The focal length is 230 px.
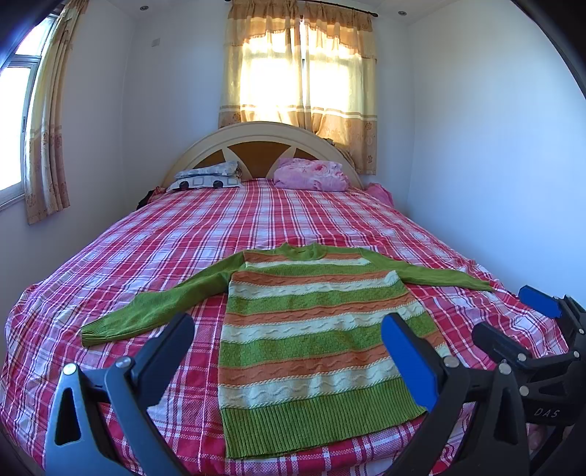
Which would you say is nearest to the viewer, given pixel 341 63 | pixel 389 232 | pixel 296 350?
pixel 296 350

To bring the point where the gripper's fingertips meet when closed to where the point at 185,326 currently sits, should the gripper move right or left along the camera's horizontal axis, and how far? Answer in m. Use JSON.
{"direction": "left", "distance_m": 0.049}

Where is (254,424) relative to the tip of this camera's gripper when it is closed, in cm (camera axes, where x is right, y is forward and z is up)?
(-3.8, 7.5, -17.6)

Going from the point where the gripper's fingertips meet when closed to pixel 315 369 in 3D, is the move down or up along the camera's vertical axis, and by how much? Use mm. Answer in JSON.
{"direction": "down", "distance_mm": 133}

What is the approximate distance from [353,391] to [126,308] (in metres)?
0.43

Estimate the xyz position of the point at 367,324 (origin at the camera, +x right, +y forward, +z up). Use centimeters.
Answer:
(13.7, 34.3, -12.7)

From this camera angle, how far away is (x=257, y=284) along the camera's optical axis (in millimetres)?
456

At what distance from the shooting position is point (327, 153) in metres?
1.76

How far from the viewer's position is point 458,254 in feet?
2.21

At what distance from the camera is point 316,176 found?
59.07 inches

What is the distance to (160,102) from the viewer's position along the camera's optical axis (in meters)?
1.47

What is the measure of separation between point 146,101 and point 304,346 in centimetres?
231.7

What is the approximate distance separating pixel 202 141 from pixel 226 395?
75.45 inches

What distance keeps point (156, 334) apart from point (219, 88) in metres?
1.98

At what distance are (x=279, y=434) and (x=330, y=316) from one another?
215mm

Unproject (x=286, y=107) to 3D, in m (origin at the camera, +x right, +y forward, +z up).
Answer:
(0.002, 1.628, 1.209)

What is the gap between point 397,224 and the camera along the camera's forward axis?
896 millimetres

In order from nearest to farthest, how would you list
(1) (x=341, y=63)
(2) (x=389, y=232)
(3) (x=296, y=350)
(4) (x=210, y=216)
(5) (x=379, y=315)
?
(3) (x=296, y=350)
(5) (x=379, y=315)
(2) (x=389, y=232)
(4) (x=210, y=216)
(1) (x=341, y=63)

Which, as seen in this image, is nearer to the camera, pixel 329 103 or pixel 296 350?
pixel 296 350

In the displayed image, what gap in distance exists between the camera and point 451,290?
1.397ft

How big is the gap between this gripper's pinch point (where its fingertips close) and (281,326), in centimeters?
24.0

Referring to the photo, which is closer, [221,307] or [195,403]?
[195,403]

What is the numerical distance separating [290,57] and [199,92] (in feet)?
2.80

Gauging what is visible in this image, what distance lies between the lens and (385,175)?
1.92 meters

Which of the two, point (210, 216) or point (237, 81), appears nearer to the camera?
point (210, 216)

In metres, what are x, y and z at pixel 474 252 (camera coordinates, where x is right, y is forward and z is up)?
(1.375, 1.201, -0.028)

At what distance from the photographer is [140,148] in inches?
63.65
